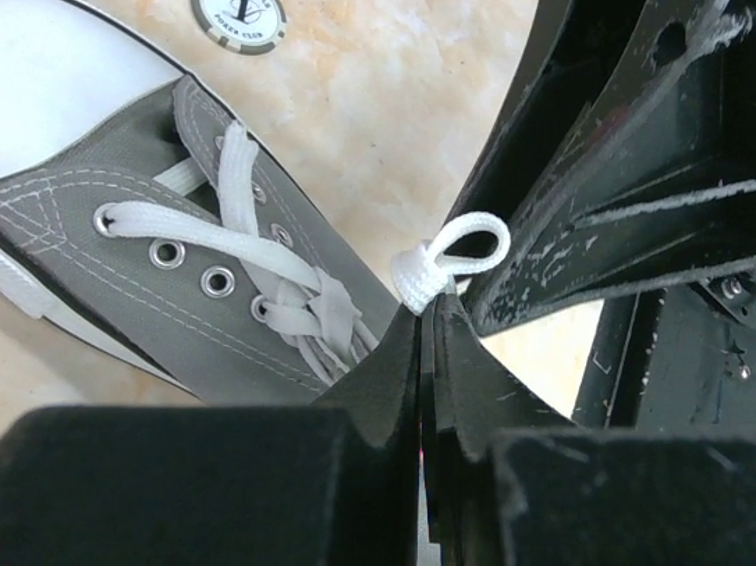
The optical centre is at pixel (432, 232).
If the camera's axes are x right, y down, z forward, what are the coordinates of the round token relative to the camera, in mm? -> (-81, -92, 251)
Estimate the sneaker's position minus the fingertip point, component-wise along the camera axes x right, y down, z forward, in mm. -> (-87, -31, 10)
